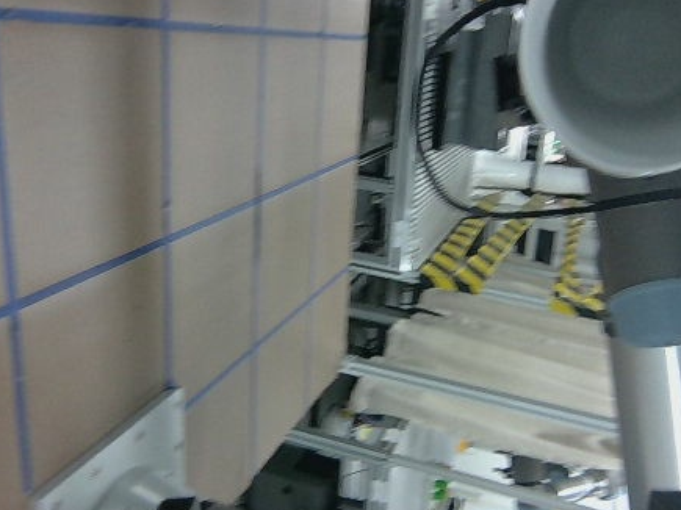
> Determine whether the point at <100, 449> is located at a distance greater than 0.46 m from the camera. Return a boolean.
true
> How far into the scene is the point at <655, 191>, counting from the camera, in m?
~0.454 m
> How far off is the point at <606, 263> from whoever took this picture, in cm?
~48.4 cm
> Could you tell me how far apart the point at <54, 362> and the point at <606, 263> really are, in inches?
~15.9 in
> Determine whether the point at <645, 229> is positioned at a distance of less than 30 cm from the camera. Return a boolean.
false
